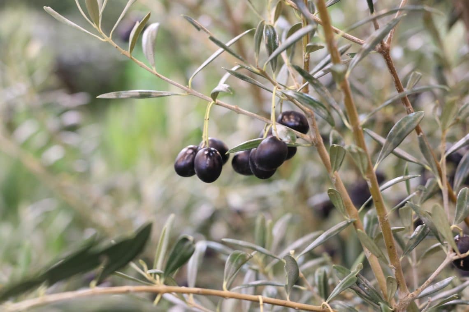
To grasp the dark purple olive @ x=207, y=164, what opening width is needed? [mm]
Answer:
16 mm
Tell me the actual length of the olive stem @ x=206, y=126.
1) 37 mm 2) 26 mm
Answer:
2)
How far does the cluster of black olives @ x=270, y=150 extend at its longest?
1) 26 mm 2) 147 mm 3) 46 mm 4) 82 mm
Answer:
3)
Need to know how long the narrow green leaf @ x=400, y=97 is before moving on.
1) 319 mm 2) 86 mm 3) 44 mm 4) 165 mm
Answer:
3)
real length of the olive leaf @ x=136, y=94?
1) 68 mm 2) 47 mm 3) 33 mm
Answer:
2)
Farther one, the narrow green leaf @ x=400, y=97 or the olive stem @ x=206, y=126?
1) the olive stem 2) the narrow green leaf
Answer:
1)
